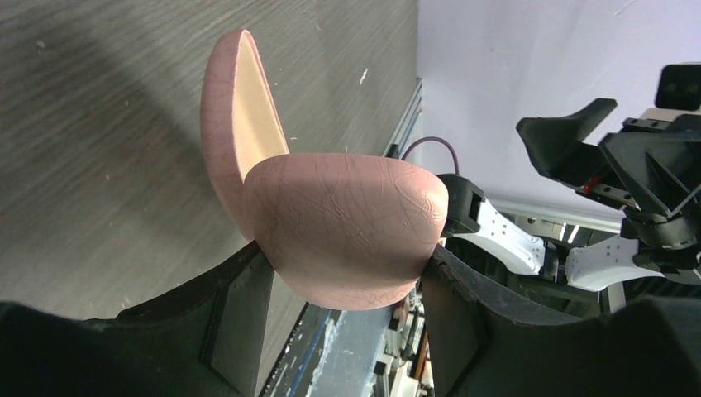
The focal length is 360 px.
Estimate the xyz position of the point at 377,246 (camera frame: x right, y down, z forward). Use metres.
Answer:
(0.008, 0.014, 0.108)

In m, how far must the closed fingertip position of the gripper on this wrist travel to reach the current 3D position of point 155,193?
0.100

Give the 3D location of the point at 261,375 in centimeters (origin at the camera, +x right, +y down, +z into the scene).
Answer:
(-7.9, 15.6, 31.8)

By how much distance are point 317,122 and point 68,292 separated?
0.233m

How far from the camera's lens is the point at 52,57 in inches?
4.88

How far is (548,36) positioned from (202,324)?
27.23 inches

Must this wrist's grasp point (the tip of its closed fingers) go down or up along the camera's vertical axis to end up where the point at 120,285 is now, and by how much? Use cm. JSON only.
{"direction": "down", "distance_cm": 2.2}

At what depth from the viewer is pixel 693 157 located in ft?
0.901

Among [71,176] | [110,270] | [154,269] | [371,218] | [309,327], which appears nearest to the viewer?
[371,218]

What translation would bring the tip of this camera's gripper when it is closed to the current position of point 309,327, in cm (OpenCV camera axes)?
(-4.4, 12.5, 25.5)

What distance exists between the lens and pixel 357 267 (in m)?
0.114

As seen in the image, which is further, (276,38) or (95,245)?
(276,38)

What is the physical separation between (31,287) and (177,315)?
0.347 ft

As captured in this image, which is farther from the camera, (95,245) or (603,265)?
(603,265)

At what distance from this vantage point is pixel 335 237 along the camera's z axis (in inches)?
4.21

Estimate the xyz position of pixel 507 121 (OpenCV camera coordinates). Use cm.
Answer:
(31.9, -16.2, 72.1)

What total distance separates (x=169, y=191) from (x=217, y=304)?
0.120m

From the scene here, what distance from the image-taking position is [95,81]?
0.139 m

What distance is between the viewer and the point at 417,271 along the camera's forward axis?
11.9cm

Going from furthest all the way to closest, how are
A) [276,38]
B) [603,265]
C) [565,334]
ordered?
[603,265]
[276,38]
[565,334]

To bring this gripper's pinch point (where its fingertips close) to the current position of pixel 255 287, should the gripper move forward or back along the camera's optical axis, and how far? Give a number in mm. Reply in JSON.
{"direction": "back", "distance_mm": 32}

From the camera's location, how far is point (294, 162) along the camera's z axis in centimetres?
10.4

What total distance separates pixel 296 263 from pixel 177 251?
110 millimetres

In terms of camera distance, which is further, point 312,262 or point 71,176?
point 71,176

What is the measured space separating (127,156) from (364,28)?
0.313 meters

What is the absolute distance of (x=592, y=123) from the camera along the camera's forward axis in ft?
1.203

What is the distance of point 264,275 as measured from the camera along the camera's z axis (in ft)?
0.430
